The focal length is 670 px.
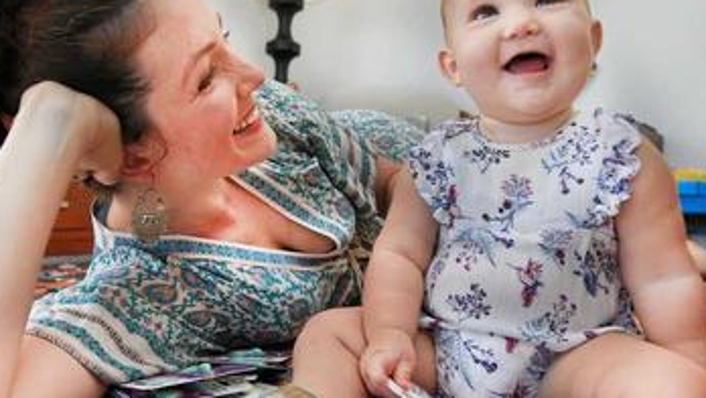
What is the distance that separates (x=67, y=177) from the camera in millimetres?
571

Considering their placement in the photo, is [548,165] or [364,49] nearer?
[548,165]

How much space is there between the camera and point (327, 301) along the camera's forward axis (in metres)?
0.84

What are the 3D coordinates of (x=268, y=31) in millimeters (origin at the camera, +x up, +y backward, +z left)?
(814, -3230, 415)

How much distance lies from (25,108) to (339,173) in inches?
17.3

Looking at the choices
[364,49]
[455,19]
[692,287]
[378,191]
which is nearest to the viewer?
[692,287]

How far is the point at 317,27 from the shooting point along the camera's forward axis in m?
3.42

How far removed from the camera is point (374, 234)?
97cm

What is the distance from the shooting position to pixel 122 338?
0.64 metres

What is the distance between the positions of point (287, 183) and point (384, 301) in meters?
0.25

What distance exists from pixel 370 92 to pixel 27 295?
3.01m

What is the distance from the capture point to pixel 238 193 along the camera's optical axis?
829mm

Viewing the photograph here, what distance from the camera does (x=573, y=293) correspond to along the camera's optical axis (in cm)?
61

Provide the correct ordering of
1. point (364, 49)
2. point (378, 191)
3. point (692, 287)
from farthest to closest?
point (364, 49)
point (378, 191)
point (692, 287)

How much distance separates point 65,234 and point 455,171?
177 centimetres

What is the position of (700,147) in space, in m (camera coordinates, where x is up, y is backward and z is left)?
(0.19, -2.64, -1.29)

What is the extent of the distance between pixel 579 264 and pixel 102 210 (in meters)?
0.56

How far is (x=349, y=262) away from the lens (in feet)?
2.93

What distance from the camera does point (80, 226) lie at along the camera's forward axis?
7.16 ft

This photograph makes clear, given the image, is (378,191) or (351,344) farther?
(378,191)

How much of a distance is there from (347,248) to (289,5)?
6.88ft

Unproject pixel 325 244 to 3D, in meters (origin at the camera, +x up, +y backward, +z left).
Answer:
(-0.06, -0.84, 0.04)

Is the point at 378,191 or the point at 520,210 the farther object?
the point at 378,191
